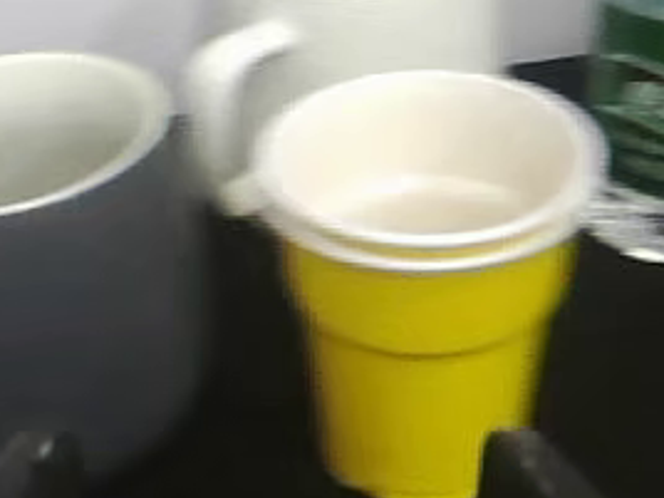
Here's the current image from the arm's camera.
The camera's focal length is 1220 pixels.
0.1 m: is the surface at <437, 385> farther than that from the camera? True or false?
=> true
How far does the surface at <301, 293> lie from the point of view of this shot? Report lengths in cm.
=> It's roughly 25.2 cm from the lens.
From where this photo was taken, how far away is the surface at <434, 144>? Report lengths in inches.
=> It's 11.1 in away.
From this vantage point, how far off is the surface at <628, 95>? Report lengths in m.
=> Close to 0.333 m.
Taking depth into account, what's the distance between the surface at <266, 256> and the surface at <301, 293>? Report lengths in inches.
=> The distance is about 4.2 in.
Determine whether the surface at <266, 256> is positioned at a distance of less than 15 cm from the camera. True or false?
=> false
